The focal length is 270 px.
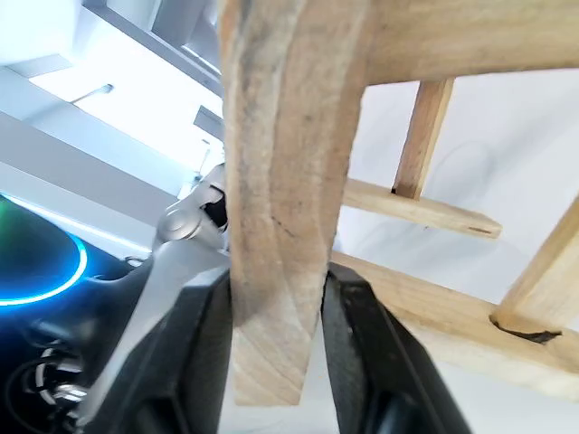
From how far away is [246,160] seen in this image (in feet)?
0.23

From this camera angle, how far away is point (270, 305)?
0.290ft

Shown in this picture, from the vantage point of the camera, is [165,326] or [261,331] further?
[261,331]

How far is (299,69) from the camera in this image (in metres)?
0.06

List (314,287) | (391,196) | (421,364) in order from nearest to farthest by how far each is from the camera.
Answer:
1. (421,364)
2. (314,287)
3. (391,196)

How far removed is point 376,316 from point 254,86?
0.06m

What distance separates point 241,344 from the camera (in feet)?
0.33

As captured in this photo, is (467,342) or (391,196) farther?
(391,196)

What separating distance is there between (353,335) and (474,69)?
0.240ft

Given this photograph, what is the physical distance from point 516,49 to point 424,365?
0.257 ft

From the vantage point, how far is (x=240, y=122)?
0.218 ft

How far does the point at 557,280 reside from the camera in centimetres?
9.8

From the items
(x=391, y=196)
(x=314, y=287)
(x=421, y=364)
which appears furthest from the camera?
(x=391, y=196)

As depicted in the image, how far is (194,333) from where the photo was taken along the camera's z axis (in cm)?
6.3

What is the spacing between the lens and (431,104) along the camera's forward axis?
184 millimetres

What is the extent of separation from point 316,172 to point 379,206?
16.9cm

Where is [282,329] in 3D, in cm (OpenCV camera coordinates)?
(-0.1, 3.2, 9.4)

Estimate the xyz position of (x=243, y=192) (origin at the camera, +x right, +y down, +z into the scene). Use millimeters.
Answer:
(-12, -12, 74)

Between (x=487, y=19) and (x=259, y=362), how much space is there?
0.12 m

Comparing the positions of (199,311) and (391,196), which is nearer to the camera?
(199,311)

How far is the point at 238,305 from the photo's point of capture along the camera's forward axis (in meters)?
0.09

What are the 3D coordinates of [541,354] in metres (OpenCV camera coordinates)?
(0.103, 0.047, 0.109)

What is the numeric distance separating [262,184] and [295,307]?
0.04 metres
